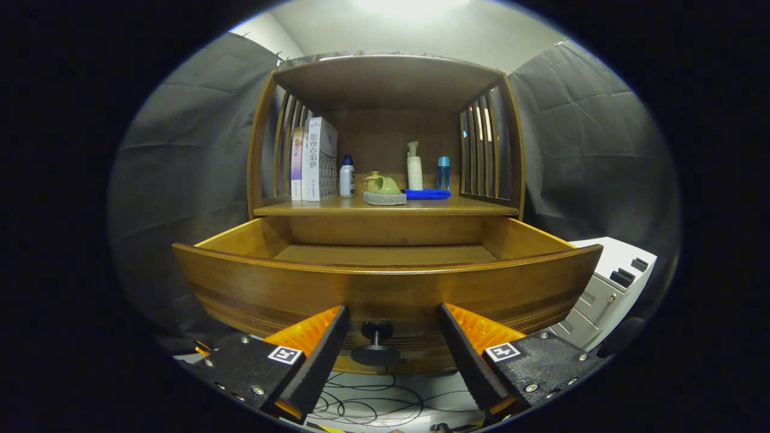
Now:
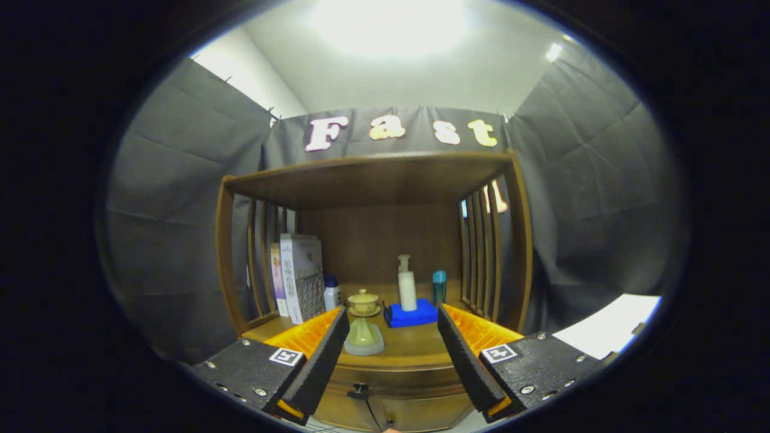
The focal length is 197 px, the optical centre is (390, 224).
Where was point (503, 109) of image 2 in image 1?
[503, 67]
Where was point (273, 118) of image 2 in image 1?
[280, 59]
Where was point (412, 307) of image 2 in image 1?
[419, 187]
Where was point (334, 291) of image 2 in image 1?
[350, 169]
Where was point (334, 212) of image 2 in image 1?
[349, 114]
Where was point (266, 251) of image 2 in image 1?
[289, 136]
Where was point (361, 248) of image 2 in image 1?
[372, 142]
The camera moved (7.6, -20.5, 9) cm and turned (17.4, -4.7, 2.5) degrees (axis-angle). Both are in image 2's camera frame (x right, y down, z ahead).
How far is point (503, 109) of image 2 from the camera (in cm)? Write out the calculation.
Match in image 1: (503, 67)
Lens distortion: too large to triangulate
Estimated depth ≈ 158.1 cm
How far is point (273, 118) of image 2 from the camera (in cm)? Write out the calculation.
Match in image 1: (280, 59)
Lens distortion: too large to triangulate
Estimated depth ≈ 113.7 cm
